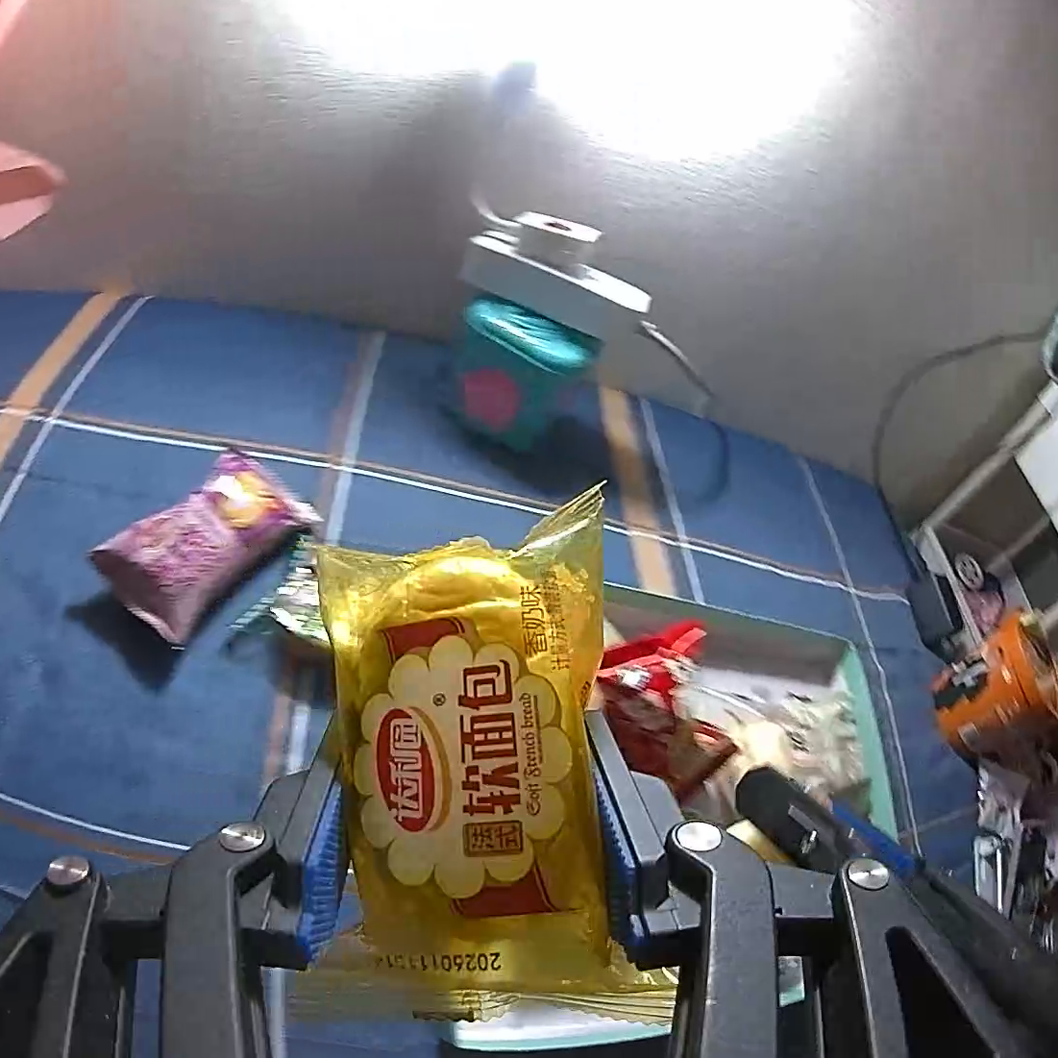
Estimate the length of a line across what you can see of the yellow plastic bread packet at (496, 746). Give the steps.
True size ≈ 4.0 cm
Edges: (342, 759), (586, 739)
Size in pixels = √((586 − 342)² + (759 − 739)²) = 245 px
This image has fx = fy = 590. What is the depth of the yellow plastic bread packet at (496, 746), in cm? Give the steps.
Distance = focal length × true size / size in pixels = 590 × 4.0 / 245 = 9.6 cm
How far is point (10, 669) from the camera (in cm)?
22.1
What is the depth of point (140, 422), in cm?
32.2
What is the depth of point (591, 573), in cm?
11.4
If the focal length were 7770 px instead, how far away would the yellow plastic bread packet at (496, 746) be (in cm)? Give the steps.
Distance = focal length × true size / size in pixels = 7770 × 4.0 / 245 = 126.9 cm
